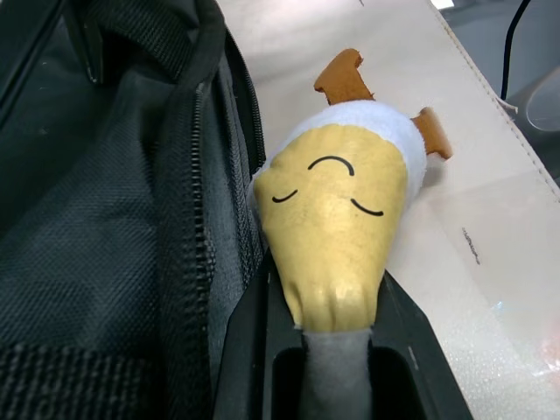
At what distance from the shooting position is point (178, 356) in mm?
69

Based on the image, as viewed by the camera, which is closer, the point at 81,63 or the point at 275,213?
the point at 275,213

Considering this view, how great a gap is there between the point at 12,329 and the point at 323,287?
0.065 metres

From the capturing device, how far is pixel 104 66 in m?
0.143

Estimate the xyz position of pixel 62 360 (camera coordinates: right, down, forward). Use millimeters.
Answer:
(-41, 28, 64)

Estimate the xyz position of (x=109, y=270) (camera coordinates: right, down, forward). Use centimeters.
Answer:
(-3.9, 1.4, 7.8)

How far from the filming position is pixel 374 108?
0.097 m

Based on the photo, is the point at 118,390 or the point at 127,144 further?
the point at 127,144

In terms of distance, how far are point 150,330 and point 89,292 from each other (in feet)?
0.054

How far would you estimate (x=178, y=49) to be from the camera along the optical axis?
0.133m

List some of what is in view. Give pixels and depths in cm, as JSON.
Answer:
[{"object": "yellow-and-white plush toy", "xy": [337, 219], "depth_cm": 6.8}]

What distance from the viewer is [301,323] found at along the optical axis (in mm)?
63

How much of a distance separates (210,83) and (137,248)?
0.187 ft

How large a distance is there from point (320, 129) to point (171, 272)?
0.049 meters

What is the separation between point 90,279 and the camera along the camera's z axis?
0.078 metres

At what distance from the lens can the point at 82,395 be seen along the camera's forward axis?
0.062 m

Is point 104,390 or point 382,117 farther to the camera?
point 382,117

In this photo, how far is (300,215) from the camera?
0.071 meters
